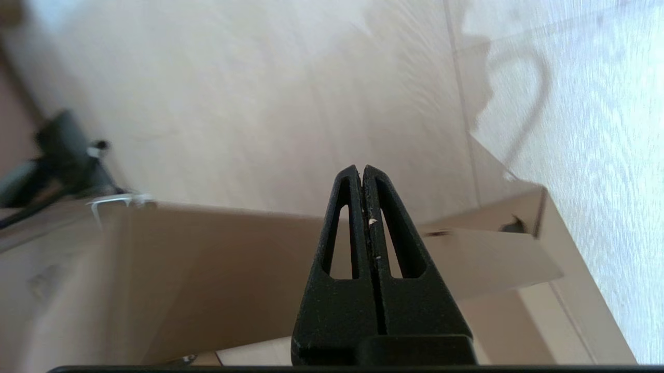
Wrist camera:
Q1. quick q: point (169, 165) farther from cam than point (275, 178)? Write 1 for yes and 0 for no.
A1. 1

Q2. For my depth test, please say which of point (347, 47) and point (609, 66) is the farther object. Tell me briefly.
A2. Between point (347, 47) and point (609, 66), the one lying at greater depth is point (347, 47).

Q3. How far does the camera sit from point (264, 157)? In cm, please. Tell me briefly.
A3. The range from the camera to point (264, 157) is 59.9 centimeters.

Q4. how far away is point (511, 28) from the camera in this shot
In cm, please. Tell me briefly.
A4. Relative to the camera, point (511, 28) sits at a depth of 33.8 centimeters.

